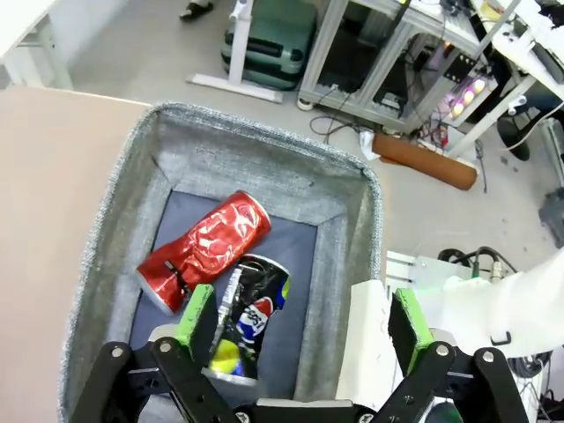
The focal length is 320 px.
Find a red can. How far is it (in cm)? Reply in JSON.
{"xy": [205, 248], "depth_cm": 26.6}
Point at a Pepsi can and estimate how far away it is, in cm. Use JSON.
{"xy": [249, 313], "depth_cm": 25.9}
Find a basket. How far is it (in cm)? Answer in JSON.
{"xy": [106, 256], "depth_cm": 22.8}
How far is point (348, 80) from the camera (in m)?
1.392
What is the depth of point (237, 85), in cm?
144.3
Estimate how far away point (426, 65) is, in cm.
131.7
